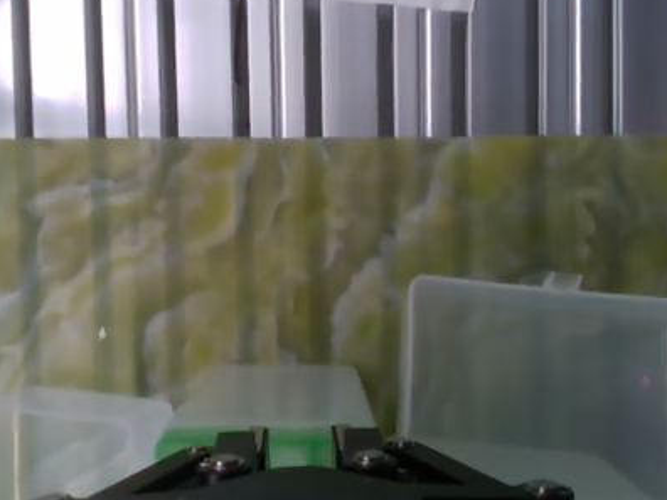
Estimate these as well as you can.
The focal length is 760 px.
the surface at (159, 2) observed depth: 16 inches
depth to the surface at (656, 95): 16 inches
camera depth of the surface at (46, 169): 16 inches
the surface at (361, 278) depth: 16 inches
the surface at (96, 122) camera distance: 16 inches
estimated 3D distance, the surface at (46, 169) to the surface at (361, 278): 7 inches
